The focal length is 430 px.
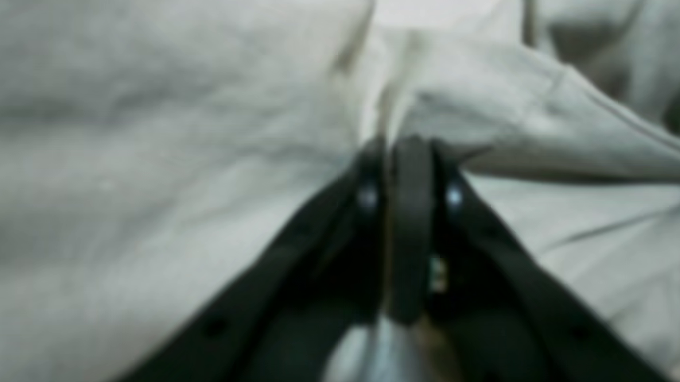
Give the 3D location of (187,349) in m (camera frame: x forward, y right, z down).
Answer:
(0.062, -0.020, 0.022)

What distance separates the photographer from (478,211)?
8.9cm

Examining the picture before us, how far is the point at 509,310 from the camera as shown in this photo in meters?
0.069

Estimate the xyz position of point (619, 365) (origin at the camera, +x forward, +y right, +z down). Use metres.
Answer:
(0.052, 0.037, 0.023)

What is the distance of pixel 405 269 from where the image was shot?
0.097 metres

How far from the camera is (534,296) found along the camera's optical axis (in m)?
0.065

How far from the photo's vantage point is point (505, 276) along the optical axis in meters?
0.071

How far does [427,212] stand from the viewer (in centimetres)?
9.4

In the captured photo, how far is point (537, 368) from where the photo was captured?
0.193 feet

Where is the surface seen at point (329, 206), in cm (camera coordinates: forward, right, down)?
(9.5, -0.2, 0.3)

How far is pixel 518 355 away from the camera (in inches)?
2.52

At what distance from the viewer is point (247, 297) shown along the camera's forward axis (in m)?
0.071
